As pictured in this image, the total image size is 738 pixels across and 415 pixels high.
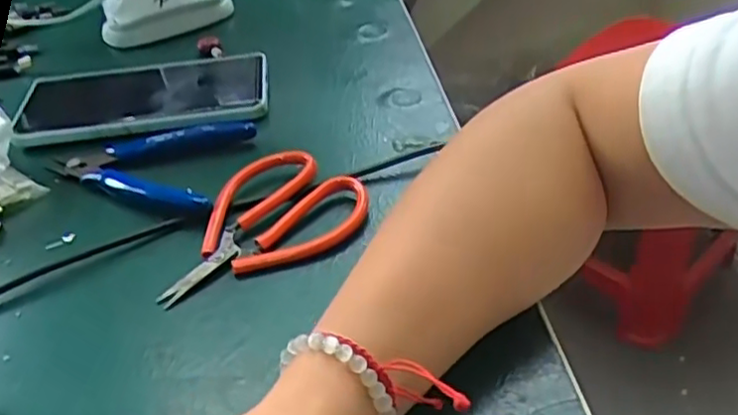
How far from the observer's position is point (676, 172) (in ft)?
0.850

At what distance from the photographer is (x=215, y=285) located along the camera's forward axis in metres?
0.320

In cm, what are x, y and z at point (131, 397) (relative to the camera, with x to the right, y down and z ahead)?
(-9.8, 7.8, 27.5)

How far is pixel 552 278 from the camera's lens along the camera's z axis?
28.3cm

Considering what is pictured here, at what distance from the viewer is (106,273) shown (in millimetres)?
340

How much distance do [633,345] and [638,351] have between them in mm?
13

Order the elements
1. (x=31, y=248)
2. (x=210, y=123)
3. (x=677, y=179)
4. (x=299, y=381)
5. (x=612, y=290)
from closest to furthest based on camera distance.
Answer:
(x=299, y=381)
(x=677, y=179)
(x=31, y=248)
(x=210, y=123)
(x=612, y=290)

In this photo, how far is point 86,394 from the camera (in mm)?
282

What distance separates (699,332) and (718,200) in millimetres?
1011

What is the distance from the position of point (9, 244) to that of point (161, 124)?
114 millimetres

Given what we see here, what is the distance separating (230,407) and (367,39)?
0.333m

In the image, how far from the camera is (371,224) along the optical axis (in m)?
0.346

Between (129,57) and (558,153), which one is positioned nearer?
(558,153)

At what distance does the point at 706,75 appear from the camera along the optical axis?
23.6 cm

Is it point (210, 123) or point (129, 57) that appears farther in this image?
point (129, 57)

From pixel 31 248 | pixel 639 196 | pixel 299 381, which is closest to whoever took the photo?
pixel 299 381

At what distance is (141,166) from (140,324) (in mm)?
135

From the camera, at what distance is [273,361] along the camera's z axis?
0.280 metres

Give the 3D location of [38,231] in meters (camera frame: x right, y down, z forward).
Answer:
(-0.183, 0.013, 0.369)

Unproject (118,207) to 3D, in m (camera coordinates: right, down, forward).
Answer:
(-0.142, 0.000, 0.379)

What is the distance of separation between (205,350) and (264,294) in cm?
3.9

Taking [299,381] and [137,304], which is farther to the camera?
[137,304]

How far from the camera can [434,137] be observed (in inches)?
15.83
